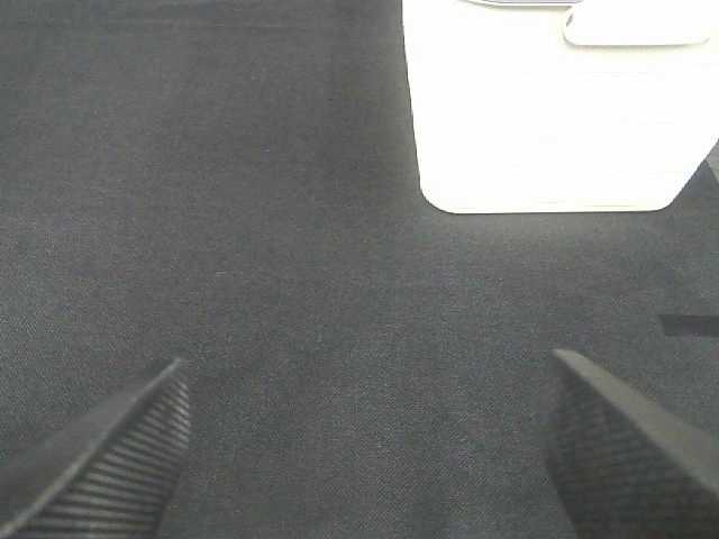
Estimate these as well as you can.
Q: How far is the plain white basket seen at (552, 111) from where the picture was taken?
A: Depth: 37.3 centimetres.
Q: In this image, which is closer: point (422, 514) or point (17, 225)?
A: Point (422, 514), it seems.
Q: Find the depth of point (176, 171).
A: I'd estimate 49.9 centimetres.
